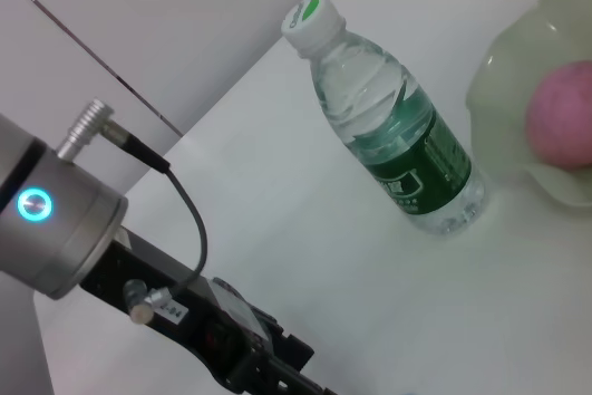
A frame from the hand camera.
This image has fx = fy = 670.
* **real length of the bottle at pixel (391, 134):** 7 in
